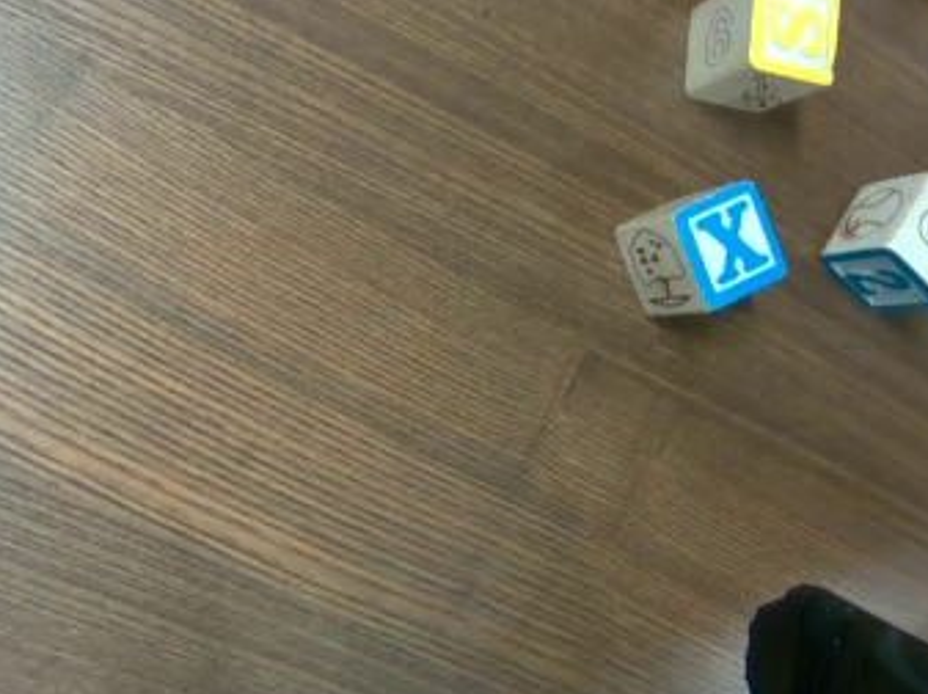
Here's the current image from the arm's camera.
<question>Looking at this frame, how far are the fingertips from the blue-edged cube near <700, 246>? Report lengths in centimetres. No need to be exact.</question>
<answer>19</answer>
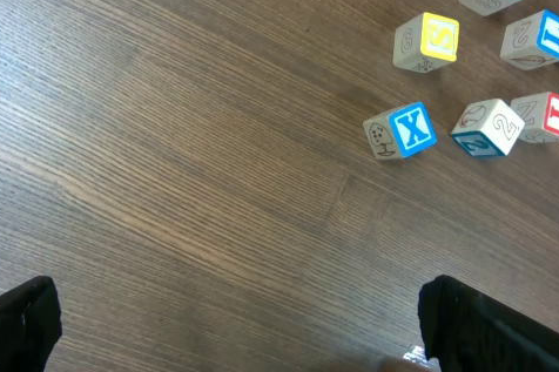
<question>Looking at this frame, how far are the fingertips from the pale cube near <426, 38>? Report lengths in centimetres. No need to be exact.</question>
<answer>23</answer>
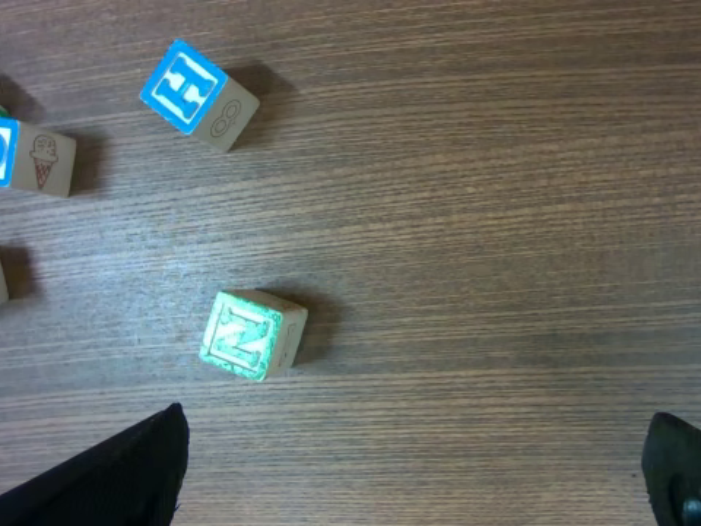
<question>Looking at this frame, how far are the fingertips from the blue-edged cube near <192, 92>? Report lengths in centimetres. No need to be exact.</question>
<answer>17</answer>
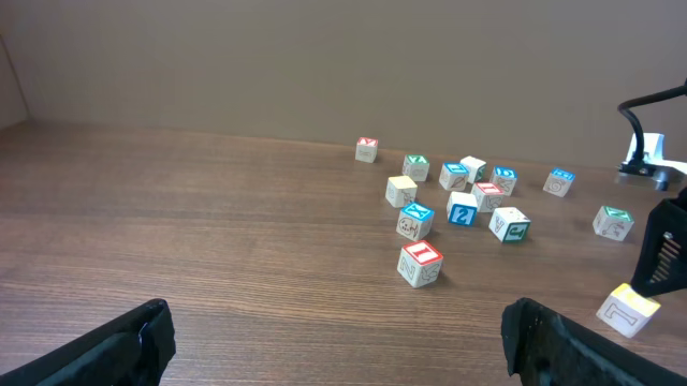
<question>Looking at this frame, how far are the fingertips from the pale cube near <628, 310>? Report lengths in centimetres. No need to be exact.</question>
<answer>34</answer>
